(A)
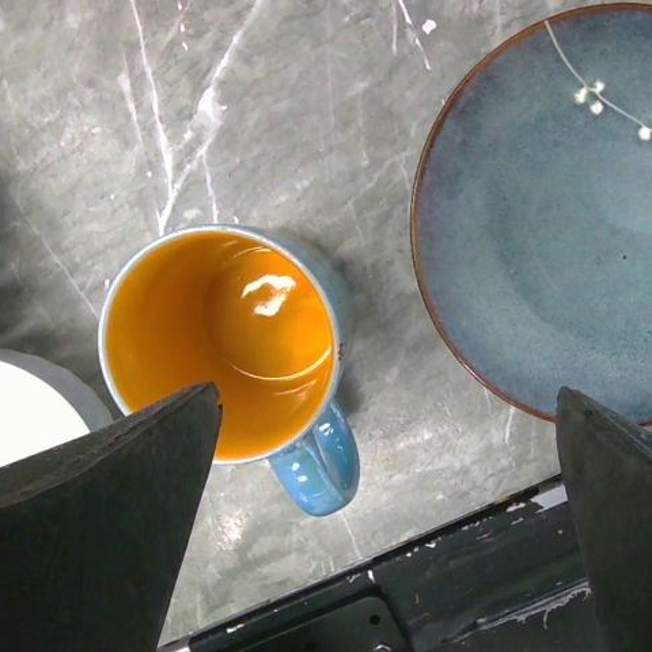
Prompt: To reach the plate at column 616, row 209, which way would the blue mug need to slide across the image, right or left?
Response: Right

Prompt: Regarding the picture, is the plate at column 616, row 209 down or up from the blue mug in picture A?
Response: Up

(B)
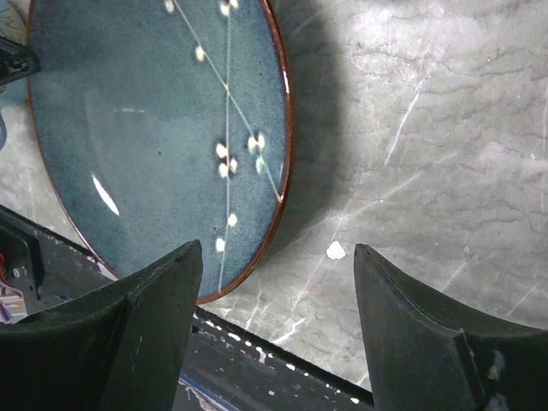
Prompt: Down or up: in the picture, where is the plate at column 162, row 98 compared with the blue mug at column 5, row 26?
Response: Down

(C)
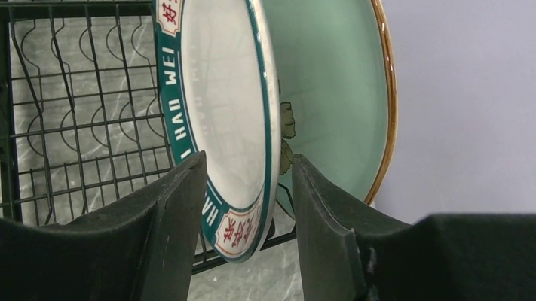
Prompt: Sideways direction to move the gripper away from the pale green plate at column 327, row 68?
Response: Left

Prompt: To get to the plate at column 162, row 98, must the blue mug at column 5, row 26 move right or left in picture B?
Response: Right

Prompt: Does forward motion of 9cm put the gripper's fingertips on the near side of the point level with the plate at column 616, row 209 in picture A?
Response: Yep

